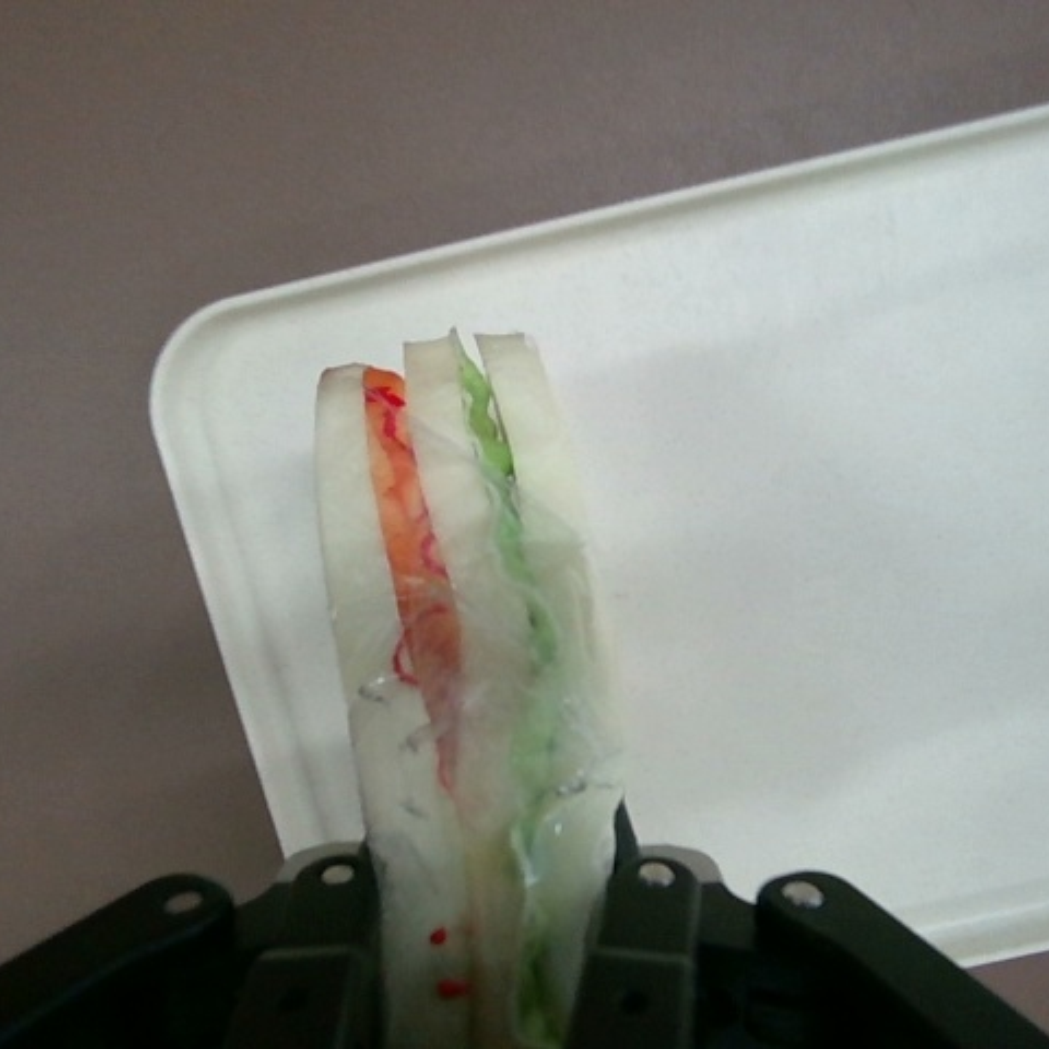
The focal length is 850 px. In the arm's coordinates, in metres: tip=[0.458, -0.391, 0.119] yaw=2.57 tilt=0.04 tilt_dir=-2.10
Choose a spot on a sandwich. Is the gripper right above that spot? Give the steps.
Sandwich: at (462, 656)
Where the gripper would land: (513, 807)
Offset right in the picture ≈ -0.004 m
Offset up in the picture ≈ 0.039 m
Picture right, in the arm's axes = (cos(yaw), sin(yaw)) = (cos(2.57), sin(2.57)) = (-0.841, 0.541)
Picture up, in the arm's axes = (-sin(yaw), cos(yaw)) = (-0.541, -0.841)
Move = offset right * picture right + offset up * picture up = -0.004 * (-0.841, 0.541) + 0.039 * (-0.541, -0.841) = (-0.018, -0.035) m
New position = tip + move = (0.458, -0.391) + (-0.018, -0.035) = (0.440, -0.426) m
Length of the move = sqrt((-0.018)^2 + (-0.035)^2) = 0.039 m
Lined up (within 0.02 m)? 0.039 >= 0.02, so no
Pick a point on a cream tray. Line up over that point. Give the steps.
Cream tray: at (921, 547)
Where the gripper would land: (513, 807)
Offset right in the picture ≈ 0.125 m
Offset up in the picture ≈ 0.033 m
Picture right, in the arm's axes = (cos(yaw), sin(yaw)) = (cos(2.57), sin(2.57)) = (-0.841, 0.541)
Picture up, in the arm's axes = (-sin(yaw), cos(yaw)) = (-0.541, -0.841)
Move = offset right * picture right + offset up * picture up = 0.125 * (-0.841, 0.541) + 0.033 * (-0.541, -0.841) = (-0.123, 0.040) m
New position = tip + move = (0.458, -0.391) + (-0.123, 0.040) = (0.335, -0.351) m
Length of the move = sqrt((-0.123)^2 + 0.040^2) = 0.129 m
Already lined up (within 0.02 m)? 0.129 >= 0.02, so no
